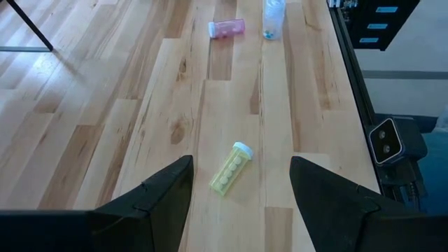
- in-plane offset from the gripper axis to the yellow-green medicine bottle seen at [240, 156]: Right by 0.3 inches; down by 3.1 inches.
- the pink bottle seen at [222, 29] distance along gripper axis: 13.4 inches.
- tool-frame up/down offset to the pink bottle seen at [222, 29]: Up by 3.3 inches.
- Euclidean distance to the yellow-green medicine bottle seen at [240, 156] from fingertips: 7.1 inches.
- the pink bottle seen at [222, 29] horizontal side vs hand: Left.
